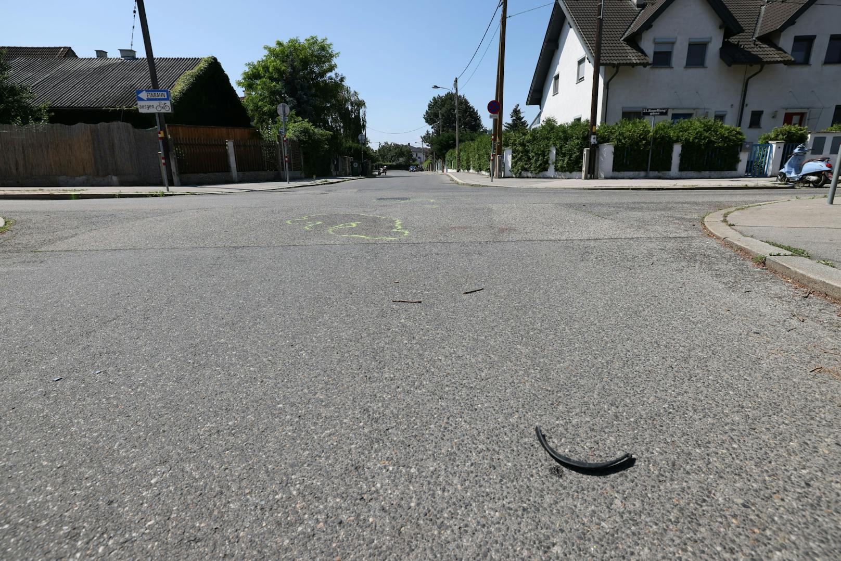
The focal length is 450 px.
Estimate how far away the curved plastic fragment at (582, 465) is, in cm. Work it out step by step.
Edges: (535, 435), (633, 464)
Real size ≈ 38.6 cm
Size in the image = √((633 − 535)² + (464 − 435)²) = 102 px
Distance = focal length × real size / size in the image = 450 × 38.6 / 102 = 170.3 cm
